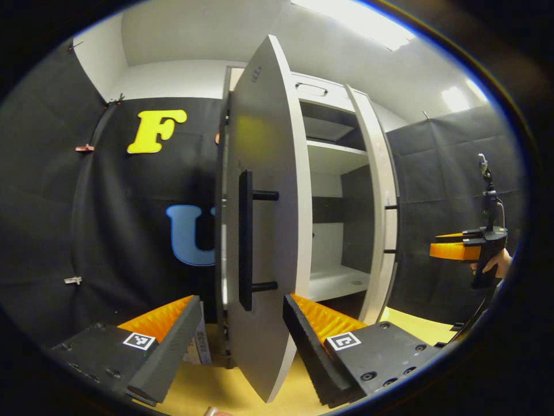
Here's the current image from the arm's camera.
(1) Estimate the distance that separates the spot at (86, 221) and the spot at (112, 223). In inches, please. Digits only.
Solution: 5.6
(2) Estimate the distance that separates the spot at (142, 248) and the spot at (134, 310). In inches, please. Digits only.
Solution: 15.5
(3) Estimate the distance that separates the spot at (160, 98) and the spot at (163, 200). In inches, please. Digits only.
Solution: 27.2
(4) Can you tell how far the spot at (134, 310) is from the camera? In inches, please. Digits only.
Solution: 22.2
